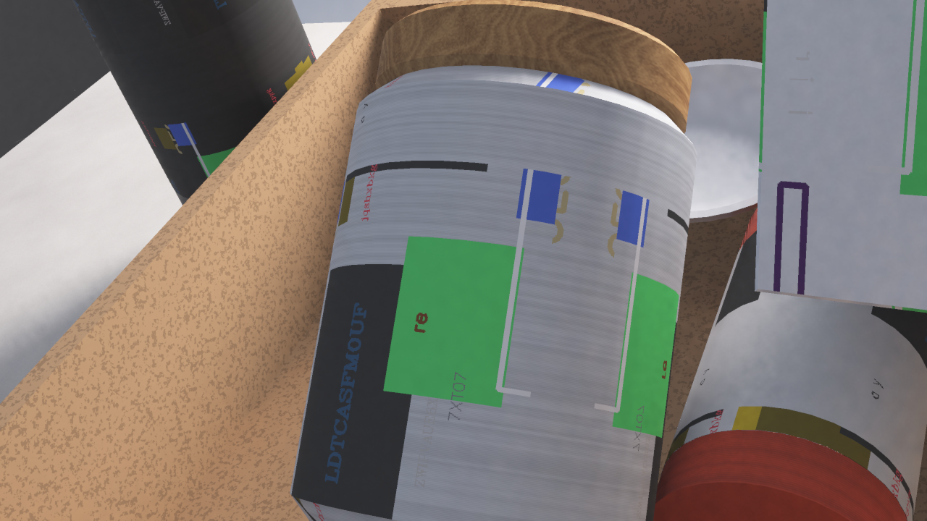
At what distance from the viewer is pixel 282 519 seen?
1.129 feet

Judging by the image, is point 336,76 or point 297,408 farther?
point 336,76

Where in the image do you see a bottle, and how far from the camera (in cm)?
[799,411], 24.5 cm

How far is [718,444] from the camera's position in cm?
24.5

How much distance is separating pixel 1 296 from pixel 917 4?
0.444 meters

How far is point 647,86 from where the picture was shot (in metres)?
0.237

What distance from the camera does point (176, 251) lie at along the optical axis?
356 millimetres

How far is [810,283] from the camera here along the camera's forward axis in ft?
0.683

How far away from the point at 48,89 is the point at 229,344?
4.608 feet

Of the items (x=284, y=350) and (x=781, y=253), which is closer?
(x=781, y=253)

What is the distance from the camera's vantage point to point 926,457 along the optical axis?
293 mm

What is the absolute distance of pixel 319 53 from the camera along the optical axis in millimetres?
632

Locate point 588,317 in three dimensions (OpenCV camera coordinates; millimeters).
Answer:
(25, 11, 220)

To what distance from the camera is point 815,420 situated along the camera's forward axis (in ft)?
0.796

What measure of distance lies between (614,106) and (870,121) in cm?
5.2

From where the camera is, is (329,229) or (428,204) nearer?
(428,204)

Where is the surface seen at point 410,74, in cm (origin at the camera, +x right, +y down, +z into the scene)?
(-1.2, -4.0, 24.1)

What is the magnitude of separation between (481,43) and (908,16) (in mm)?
84
